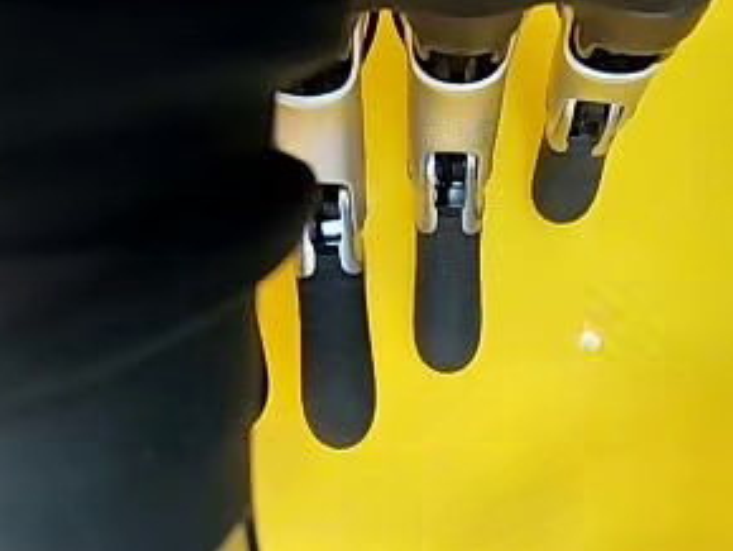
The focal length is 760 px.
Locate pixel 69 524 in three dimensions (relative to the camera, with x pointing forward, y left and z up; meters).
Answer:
(0.058, 0.022, -0.019)

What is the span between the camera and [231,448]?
64 millimetres

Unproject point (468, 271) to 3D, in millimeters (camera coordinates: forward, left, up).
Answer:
(150, -20, 1)

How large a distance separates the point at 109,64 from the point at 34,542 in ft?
0.12

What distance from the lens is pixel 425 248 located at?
0.481ft

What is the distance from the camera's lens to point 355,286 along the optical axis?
0.465 ft

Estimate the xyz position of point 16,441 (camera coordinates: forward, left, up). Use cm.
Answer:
(5.4, 2.4, -1.1)

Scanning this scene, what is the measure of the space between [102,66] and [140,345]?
0.062ft

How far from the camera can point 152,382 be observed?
0.06 meters

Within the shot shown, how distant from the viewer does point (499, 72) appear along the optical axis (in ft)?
0.39

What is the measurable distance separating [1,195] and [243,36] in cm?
1.9

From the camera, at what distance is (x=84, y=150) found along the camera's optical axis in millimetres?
49

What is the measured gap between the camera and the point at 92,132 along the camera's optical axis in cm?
4.9

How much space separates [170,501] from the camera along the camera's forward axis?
2.39 inches

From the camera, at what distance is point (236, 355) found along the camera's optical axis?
0.206 ft
